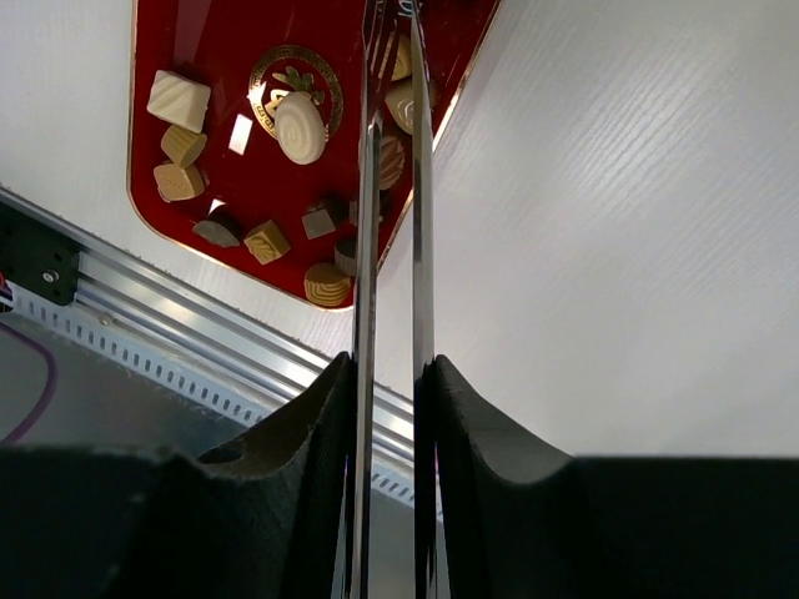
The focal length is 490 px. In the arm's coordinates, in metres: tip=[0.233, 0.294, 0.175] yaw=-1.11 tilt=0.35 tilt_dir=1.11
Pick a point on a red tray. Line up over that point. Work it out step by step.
Red tray: at (212, 43)
Where the gripper would land: (457, 178)
Error right in the picture ≈ -0.135 m
Error up in the picture ≈ 0.065 m
Picture right, in the arm's axes = (cos(yaw), sin(yaw)) = (cos(-1.11), sin(-1.11)) = (0.445, -0.896)
Picture up, in the arm's axes = (-sin(yaw), cos(yaw)) = (0.896, 0.445)
Move = error right · picture right + error up · picture up = -0.135 · (0.445, -0.896) + 0.065 · (0.896, 0.445) = (-0.002, 0.150) m
New position = tip + move = (0.233, 0.294) + (-0.002, 0.150) = (0.231, 0.444) m
Distance to move = √((-0.002)² + 0.150²) = 0.150 m
Already lined up (within 0.02 m)? 0.150 ≥ 0.02, so no
